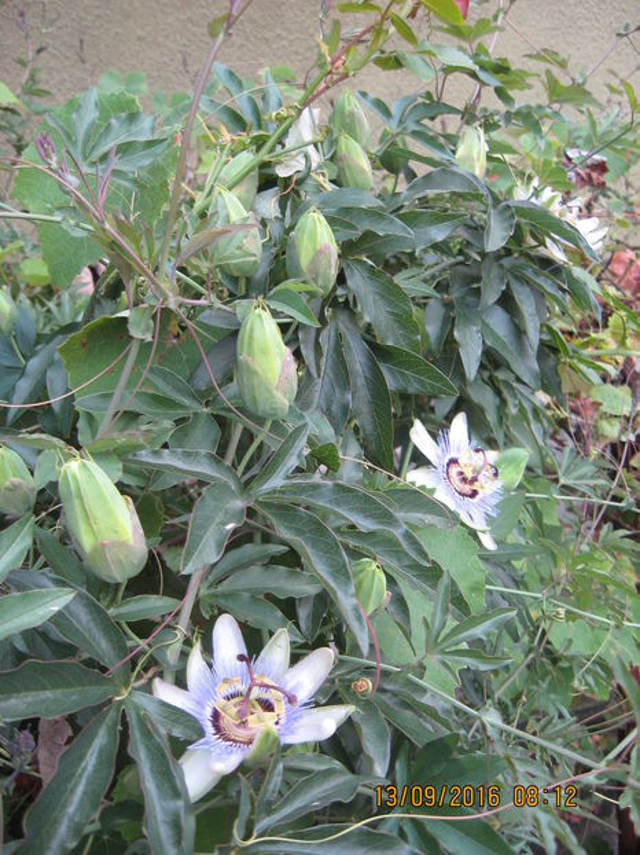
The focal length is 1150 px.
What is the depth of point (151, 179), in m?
0.522
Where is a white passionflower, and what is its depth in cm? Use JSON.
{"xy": [247, 701], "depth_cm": 41.3}
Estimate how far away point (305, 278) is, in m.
0.465
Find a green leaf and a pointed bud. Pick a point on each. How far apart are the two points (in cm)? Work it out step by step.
Green leaf: pixel (368, 393), depth ≈ 49.6 cm
Pointed bud: pixel (264, 366), depth ≈ 43.1 cm
Difference in the image plane ≈ 4.3 cm
Depth difference = 49.6 − 43.1 = 6.5 cm
Straight-line distance = √(difference in the image plane² + depth difference²) = √(4.3² + 6.5²) = 7.8 cm
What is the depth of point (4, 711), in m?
0.380
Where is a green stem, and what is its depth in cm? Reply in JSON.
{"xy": [482, 716], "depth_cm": 47.9}
